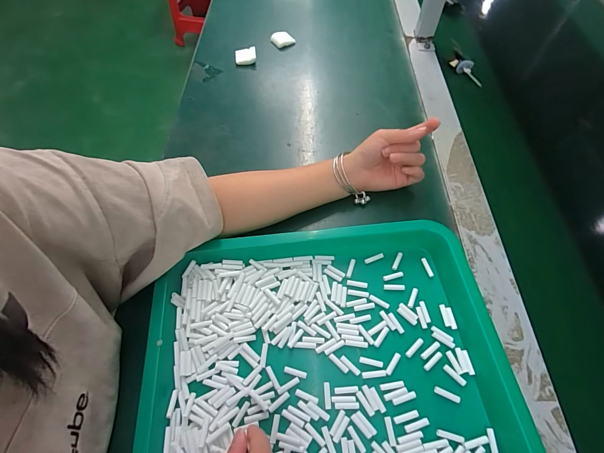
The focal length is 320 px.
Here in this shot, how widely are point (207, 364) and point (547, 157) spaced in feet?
3.224

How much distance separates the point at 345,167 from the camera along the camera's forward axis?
16.10 inches

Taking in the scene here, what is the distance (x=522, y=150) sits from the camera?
524mm

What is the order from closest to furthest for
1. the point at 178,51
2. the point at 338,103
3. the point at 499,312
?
the point at 499,312 → the point at 338,103 → the point at 178,51

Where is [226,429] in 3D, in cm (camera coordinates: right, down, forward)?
(-6.6, 17.9, 28.6)

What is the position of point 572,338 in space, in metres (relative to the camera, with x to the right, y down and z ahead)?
(0.317, 0.131, 0.380)

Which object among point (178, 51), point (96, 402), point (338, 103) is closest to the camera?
point (96, 402)

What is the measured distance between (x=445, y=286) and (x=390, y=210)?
0.117 m

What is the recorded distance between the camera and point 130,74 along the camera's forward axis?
1736 millimetres

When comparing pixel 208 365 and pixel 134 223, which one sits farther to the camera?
pixel 208 365

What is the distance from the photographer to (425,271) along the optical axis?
370 mm

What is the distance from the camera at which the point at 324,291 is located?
358mm

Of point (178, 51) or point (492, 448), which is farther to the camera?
point (178, 51)

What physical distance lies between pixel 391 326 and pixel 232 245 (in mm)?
191

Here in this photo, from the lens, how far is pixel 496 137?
551 mm

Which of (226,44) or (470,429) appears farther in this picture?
(226,44)

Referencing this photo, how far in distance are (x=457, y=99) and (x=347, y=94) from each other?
21.3 centimetres

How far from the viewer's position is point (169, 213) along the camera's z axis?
0.310 metres

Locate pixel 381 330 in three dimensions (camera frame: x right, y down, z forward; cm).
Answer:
(8.2, 10.8, 33.5)

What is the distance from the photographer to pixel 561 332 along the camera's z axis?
388 millimetres

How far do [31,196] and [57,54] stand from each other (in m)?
2.147

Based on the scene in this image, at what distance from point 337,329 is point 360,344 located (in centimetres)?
2.7

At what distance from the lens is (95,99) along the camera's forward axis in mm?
1624
